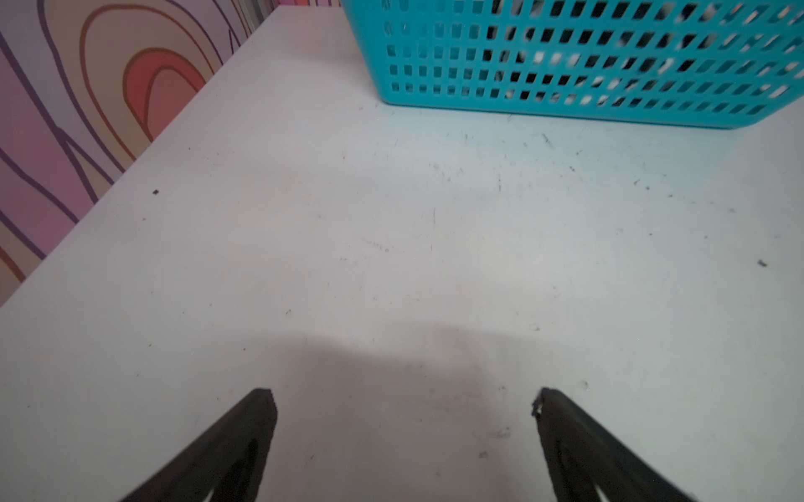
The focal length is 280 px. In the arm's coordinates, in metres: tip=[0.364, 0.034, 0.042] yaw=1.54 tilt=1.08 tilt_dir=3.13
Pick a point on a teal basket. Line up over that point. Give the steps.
Teal basket: pixel (682, 63)
Going straight down, the gripper lands at: (404, 416)
Error right in the image ≈ 0.174 m
Error up in the image ≈ 0.172 m
Image right, in the arm's axes = (cos(yaw), sin(yaw)) = (cos(1.54), sin(1.54)) = (0.031, 1.000)
Image up, in the arm's axes = (-sin(yaw), cos(yaw)) = (-1.000, 0.031)
Move = error right × image right + error up × image up = 0.174 × (0.031, 1.000) + 0.172 × (-1.000, 0.031) = (-0.167, 0.179) m
Goal = tip + move = (0.364, 0.034) + (-0.167, 0.179) = (0.197, 0.213) m
Length of the move = √((-0.167)² + 0.179²) = 0.245 m
Lined up before moving (within 0.02 m)? 0.245 ≥ 0.02, so no
